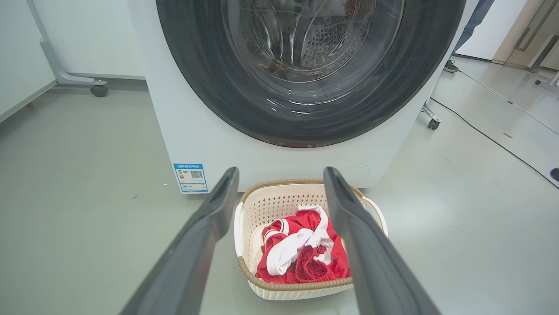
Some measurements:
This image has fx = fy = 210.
[INFO] depth reading for the spot at (416, 148): 96.4 cm
[INFO] the spot at (58, 246) camera depth: 47.4 cm
[INFO] depth at the spot at (96, 276): 44.3 cm
[INFO] closer to camera (the spot at (284, 266) vs the spot at (275, 215)): the spot at (284, 266)
[INFO] camera depth of the spot at (154, 95): 39.9 cm
[INFO] the spot at (416, 148) distance from the spot at (58, 246): 129.7 cm
[INFO] the spot at (457, 204) distance from lens: 72.3 cm
